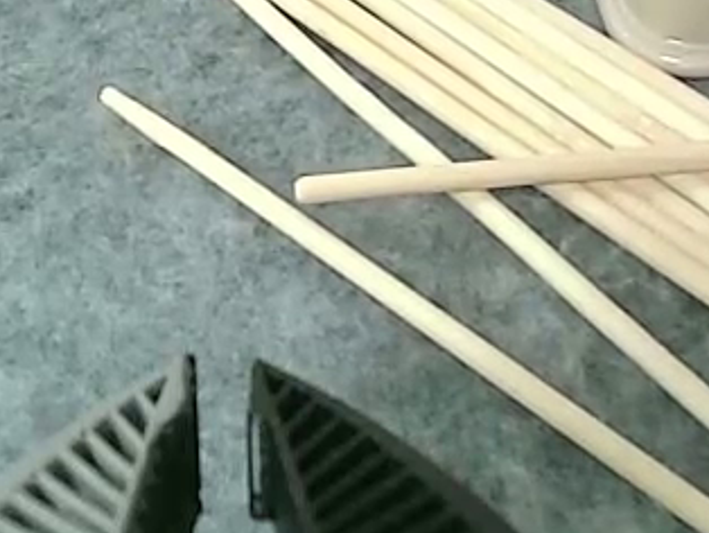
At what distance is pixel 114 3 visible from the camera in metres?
0.23

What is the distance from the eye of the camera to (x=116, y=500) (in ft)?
0.33

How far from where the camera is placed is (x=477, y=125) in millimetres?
207

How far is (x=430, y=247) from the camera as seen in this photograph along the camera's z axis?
196mm

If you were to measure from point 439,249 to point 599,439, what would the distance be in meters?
0.05

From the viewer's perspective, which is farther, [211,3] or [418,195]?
[211,3]

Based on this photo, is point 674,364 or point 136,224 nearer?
point 674,364

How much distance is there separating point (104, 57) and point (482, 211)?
3.65 inches

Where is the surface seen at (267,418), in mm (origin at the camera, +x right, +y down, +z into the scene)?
(-10, 17, 117)

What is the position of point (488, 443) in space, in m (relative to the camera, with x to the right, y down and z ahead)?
(0.023, 0.030, 0.178)

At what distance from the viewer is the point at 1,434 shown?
18.5cm

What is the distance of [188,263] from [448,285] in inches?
1.99

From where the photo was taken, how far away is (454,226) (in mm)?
198

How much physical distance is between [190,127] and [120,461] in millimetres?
119

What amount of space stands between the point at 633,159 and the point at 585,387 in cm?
4.7

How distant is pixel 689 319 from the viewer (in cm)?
18.5

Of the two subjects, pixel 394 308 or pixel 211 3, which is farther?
pixel 211 3

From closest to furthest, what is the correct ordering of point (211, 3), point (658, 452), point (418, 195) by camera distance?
point (658, 452)
point (418, 195)
point (211, 3)

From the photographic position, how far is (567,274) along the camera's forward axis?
189 millimetres

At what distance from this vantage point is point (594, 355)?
0.602 feet

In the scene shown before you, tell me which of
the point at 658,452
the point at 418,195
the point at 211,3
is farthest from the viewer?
the point at 211,3

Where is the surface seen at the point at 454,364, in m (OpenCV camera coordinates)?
(0.018, 0.017, 0.185)

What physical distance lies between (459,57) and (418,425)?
8.1 cm
